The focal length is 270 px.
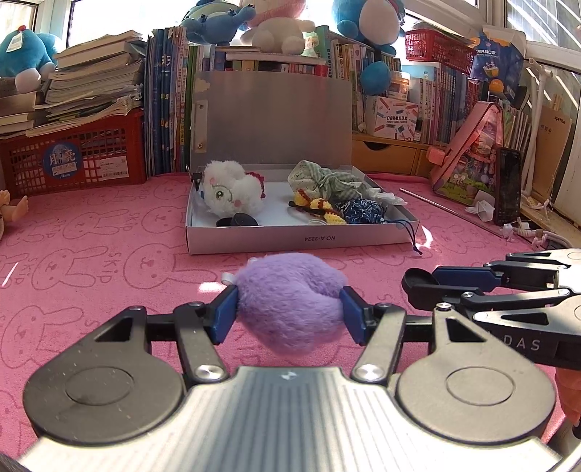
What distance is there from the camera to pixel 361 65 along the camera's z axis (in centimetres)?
53.4

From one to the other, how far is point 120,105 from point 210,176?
18.8cm

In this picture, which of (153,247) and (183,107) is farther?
(183,107)

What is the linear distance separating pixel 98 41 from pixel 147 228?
1.195 ft

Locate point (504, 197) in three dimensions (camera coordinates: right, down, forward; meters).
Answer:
(0.444, -0.065, 0.433)

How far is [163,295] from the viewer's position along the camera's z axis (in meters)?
0.23

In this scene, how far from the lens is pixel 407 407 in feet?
0.15

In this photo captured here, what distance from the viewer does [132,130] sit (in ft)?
1.33

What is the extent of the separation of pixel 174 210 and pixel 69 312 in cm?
22.2

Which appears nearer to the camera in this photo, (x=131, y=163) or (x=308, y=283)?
(x=308, y=283)

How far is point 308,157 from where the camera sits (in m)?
0.51

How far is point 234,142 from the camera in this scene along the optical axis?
47.4 cm

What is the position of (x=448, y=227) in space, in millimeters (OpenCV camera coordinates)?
(274, -3, 415)

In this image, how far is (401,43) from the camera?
611mm

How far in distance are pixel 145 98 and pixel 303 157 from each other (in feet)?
1.05

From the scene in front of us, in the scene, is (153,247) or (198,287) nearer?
(198,287)

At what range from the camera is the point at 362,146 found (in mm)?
567

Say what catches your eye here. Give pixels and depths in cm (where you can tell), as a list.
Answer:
- fluffy purple plush (289, 296): 13.1 cm
- open white box (298, 239): 30.4 cm
- colourful box (472, 159): 48.5 cm
- dark phone (508, 190): 43.0 cm
- box lid (276, 116): 48.3 cm
- black lid (421, 281)
